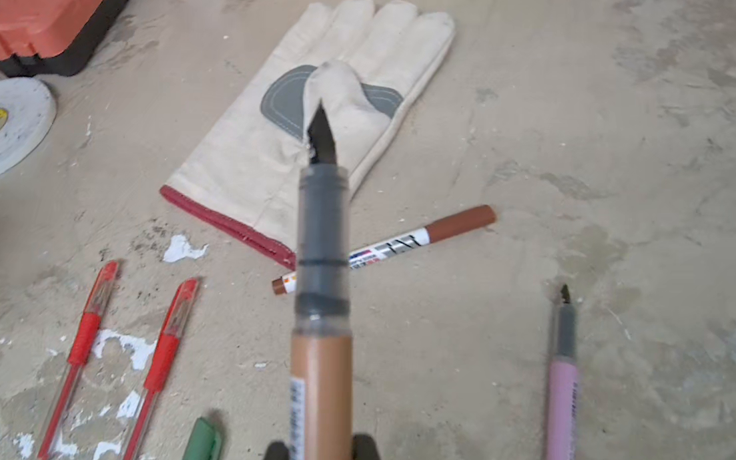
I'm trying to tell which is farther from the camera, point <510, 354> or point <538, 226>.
point <538, 226>

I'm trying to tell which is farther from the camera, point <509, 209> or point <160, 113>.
point <160, 113>

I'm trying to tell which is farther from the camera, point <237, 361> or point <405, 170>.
point <405, 170>

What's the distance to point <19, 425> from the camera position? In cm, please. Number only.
24.1

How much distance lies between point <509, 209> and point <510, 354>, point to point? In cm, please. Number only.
8.8

